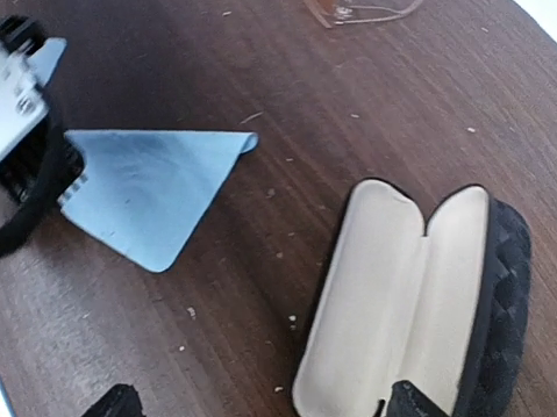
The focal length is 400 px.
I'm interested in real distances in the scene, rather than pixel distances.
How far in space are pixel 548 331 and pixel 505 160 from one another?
5.99 inches

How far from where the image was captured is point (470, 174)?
0.30m

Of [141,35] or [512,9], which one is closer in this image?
[141,35]

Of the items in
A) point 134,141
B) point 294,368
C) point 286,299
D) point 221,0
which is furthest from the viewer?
point 221,0

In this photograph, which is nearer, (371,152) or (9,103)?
(9,103)

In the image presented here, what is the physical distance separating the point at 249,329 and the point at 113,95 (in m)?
0.21

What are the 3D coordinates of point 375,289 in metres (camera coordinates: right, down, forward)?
(0.059, 0.049, 0.231)

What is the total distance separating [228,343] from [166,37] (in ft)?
0.86

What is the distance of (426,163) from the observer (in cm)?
29.8

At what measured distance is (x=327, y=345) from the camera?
0.21 metres

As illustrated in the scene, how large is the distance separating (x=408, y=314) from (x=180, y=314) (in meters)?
0.14

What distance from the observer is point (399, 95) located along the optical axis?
12.78 inches

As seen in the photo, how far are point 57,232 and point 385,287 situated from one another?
216mm

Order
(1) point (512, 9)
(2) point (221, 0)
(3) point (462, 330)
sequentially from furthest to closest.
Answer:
(1) point (512, 9)
(2) point (221, 0)
(3) point (462, 330)

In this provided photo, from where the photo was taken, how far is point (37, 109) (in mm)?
127

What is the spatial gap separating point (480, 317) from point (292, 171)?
0.525ft

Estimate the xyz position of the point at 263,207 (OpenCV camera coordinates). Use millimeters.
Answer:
(-10, -1, 263)

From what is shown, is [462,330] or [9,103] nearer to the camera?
[9,103]

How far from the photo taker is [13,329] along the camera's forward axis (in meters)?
0.20

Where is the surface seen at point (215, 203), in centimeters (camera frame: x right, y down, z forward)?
(-4.2, -0.3, 26.0)

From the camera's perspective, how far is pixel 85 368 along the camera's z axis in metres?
0.20

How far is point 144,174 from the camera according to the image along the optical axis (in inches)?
10.24

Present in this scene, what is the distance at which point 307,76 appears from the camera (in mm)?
319
